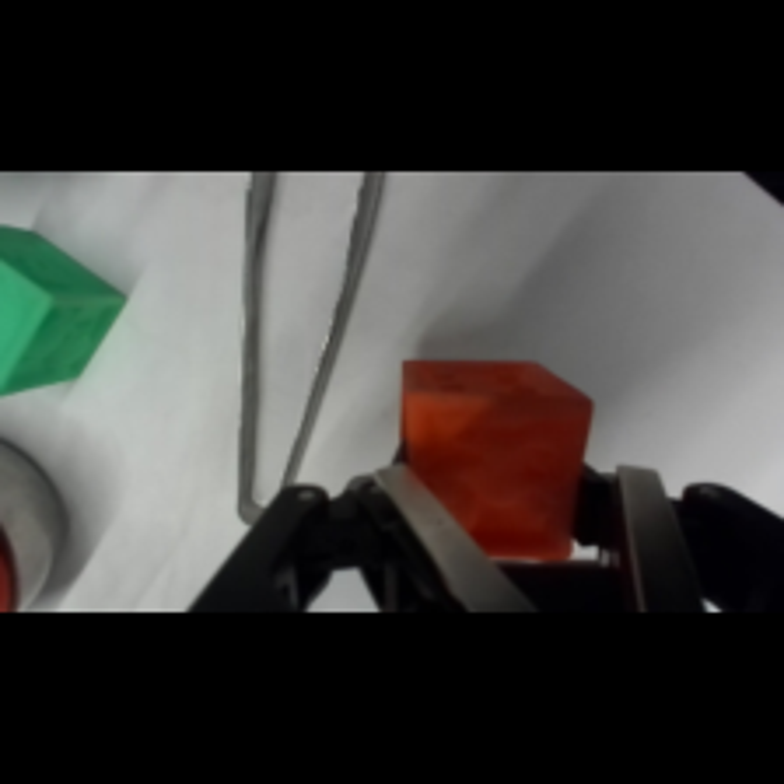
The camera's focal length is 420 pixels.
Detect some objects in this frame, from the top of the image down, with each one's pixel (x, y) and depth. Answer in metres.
green cube: [54, 313]; 0.183 m
round metal container: [33, 519]; 0.222 m

